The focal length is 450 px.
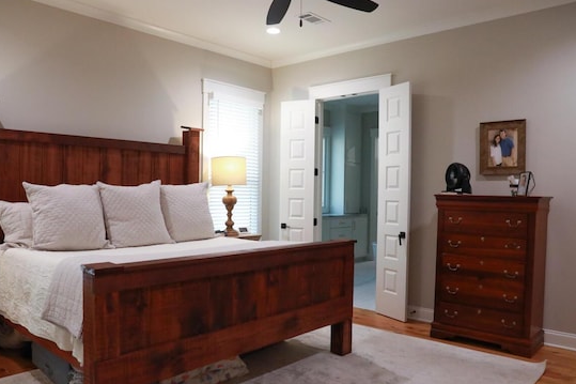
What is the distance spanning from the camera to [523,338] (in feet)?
11.2

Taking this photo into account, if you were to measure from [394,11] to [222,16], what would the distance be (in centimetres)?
158

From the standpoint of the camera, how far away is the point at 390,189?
14.8ft

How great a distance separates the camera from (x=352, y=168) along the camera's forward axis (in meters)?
8.11

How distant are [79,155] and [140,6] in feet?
4.69

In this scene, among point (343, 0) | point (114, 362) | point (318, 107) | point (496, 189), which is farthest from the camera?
point (318, 107)

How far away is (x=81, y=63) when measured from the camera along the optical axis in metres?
4.01

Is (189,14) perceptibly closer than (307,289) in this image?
No

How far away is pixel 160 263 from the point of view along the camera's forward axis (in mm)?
2152

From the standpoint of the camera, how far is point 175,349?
87.5 inches

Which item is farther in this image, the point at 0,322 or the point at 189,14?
the point at 189,14

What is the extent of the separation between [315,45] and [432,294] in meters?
2.95

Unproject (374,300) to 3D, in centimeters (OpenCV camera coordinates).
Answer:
(100, 124, 511)

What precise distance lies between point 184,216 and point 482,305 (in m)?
2.62

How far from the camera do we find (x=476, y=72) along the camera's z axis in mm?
4139

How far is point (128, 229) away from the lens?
137 inches

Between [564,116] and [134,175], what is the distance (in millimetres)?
3799

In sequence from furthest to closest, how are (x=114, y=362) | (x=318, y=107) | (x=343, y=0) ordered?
1. (x=318, y=107)
2. (x=343, y=0)
3. (x=114, y=362)

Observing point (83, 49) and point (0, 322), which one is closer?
point (0, 322)

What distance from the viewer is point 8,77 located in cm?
358

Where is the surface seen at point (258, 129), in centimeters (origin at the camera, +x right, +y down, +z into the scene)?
(-37, -77, 558)

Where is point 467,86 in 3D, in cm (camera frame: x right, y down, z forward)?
(167, -98, 418)

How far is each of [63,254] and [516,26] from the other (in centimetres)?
405
